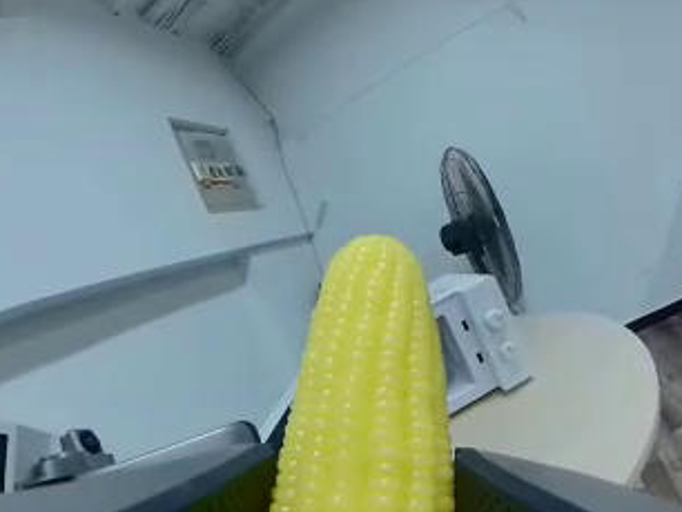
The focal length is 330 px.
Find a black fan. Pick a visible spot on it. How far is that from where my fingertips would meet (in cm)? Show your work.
Where the fingertips would meet: at (348, 444), depth: about 10.7 cm
Black fan: at (480, 234), depth: about 148.6 cm
Ahead = object depth - fingertip depth = 148.6 - 10.7 = 137.9 cm
Right of the fingertips: about 51.7 cm
Down from the fingertips: about -29.1 cm
Total distance = sqrt(ahead^2 + right^2 + down^2) = sqrt(137.9^2 + 51.7^2 + (-29.1)^2) = 150.1 cm
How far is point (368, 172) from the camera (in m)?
2.103
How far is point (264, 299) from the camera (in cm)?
170.8
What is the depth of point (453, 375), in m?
0.790
